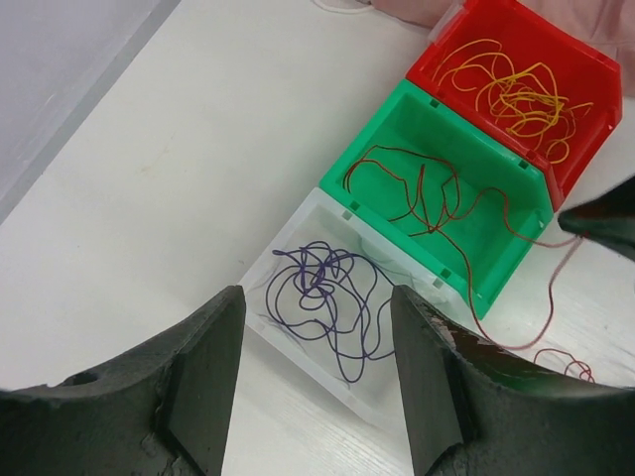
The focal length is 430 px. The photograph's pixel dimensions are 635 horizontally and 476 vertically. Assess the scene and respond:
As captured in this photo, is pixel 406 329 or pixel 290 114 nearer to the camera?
pixel 406 329

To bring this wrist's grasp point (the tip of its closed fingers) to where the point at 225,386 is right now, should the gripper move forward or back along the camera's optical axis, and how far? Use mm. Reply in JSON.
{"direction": "back", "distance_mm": 31}

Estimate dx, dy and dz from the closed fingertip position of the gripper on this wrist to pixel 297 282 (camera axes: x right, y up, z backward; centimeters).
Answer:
(-1.9, -2.3, -25.7)

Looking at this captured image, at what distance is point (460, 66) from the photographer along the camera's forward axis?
42.2cm

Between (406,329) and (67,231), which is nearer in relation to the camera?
(406,329)

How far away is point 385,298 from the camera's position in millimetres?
404

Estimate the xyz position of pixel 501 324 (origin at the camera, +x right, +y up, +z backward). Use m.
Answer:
(0.174, -0.082, -0.402)

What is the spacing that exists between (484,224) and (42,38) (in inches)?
17.46

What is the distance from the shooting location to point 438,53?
373 mm

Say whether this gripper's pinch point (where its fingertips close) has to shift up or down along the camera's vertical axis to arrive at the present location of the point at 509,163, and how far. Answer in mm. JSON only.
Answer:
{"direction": "up", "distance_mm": 81}

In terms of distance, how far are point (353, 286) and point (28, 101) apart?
0.359 m

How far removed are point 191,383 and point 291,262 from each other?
0.323 metres

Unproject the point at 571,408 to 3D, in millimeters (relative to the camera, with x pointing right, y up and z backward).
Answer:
(25, -17, -42)

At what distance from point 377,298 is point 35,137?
38.5cm

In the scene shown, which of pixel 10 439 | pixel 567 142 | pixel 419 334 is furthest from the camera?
pixel 567 142

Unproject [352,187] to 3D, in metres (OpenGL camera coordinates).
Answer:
(0.035, 0.050, -0.427)

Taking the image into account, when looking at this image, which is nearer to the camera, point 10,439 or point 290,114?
point 10,439

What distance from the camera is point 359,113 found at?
1.456 ft

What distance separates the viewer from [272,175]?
0.434 m

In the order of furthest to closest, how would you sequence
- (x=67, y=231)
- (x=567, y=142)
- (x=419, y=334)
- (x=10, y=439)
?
(x=67, y=231), (x=567, y=142), (x=419, y=334), (x=10, y=439)

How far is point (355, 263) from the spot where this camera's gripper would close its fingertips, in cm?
26.2

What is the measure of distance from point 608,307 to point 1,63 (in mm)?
591

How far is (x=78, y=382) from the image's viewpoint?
0.072 meters

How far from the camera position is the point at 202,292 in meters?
0.415

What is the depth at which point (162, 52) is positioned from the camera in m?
0.462

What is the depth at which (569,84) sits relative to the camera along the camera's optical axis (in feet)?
1.293

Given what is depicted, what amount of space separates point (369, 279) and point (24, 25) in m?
0.374
